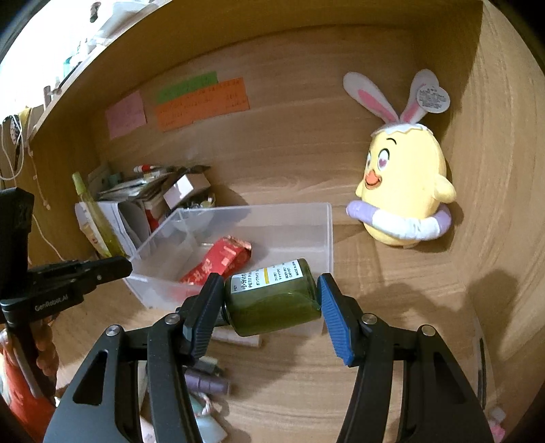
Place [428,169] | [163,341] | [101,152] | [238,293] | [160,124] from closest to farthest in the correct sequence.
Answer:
1. [163,341]
2. [238,293]
3. [428,169]
4. [160,124]
5. [101,152]

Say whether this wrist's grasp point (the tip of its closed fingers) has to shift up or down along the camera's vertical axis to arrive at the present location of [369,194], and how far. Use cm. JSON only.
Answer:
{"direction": "up", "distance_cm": 8.0}

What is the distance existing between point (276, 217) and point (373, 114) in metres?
0.247

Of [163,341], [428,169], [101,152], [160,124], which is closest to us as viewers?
[163,341]

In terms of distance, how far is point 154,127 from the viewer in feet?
1.243

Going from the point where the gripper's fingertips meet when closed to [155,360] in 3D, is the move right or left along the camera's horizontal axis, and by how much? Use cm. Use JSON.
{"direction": "left", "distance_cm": 3.8}

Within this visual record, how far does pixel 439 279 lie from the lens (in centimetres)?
20.8

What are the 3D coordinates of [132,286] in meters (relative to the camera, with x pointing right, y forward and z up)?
(-0.185, 0.235, -0.081)

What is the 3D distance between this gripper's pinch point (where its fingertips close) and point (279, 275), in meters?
0.016

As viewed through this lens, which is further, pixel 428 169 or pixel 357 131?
pixel 357 131

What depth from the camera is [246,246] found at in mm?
307

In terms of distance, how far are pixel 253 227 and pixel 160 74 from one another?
0.373 metres

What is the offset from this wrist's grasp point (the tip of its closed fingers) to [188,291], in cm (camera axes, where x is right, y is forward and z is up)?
(-8.2, 6.5, -2.9)

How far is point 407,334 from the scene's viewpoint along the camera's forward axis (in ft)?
0.215

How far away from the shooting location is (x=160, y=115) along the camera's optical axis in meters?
0.361

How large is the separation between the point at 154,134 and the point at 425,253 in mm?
566

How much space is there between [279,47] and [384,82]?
0.186 meters

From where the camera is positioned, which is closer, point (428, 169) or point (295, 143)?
point (428, 169)

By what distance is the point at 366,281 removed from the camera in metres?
0.245

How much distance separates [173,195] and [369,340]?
396 millimetres

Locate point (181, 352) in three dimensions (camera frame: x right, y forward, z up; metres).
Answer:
(-0.032, 0.062, -0.046)

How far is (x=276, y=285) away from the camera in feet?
0.366

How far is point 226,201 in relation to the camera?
0.448m

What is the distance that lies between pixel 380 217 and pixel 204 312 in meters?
0.220

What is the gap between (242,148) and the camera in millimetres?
379

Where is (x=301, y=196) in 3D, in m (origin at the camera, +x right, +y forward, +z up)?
(0.065, 0.410, 0.060)

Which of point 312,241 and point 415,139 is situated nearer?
point 415,139
